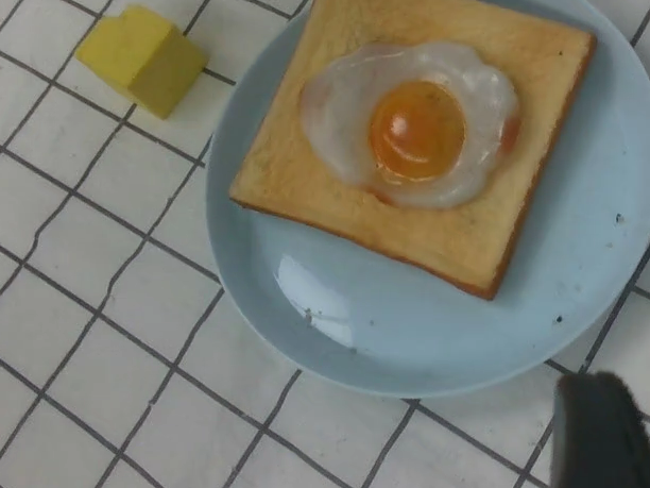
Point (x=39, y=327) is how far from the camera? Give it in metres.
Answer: About 0.449 meters
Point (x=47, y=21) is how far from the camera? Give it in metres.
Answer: About 0.515 meters
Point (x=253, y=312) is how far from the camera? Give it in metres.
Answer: About 0.396 meters
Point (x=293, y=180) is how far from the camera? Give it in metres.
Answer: About 0.397 meters
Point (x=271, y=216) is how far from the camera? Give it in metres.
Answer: About 0.422 meters
